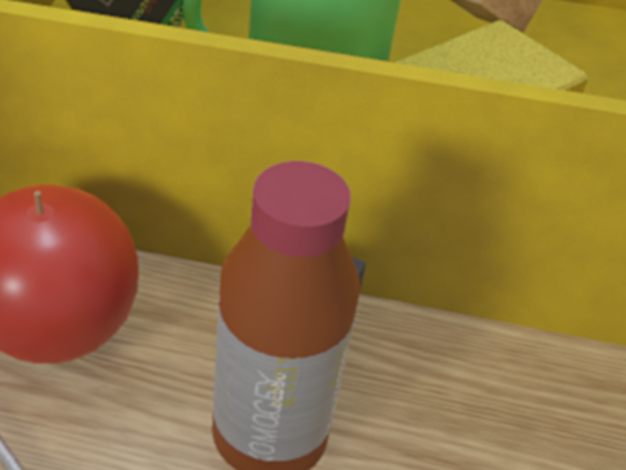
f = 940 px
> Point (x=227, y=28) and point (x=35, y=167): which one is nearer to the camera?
That would be point (x=35, y=167).
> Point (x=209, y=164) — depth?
Estimated at 39.9 cm.
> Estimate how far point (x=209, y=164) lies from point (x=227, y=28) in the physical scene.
About 20.7 cm apart.
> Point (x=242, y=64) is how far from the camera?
36.2 cm, roughly.
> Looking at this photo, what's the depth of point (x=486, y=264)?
The depth is 41.4 cm.
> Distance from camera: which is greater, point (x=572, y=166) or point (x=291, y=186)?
Point (x=572, y=166) is deeper.
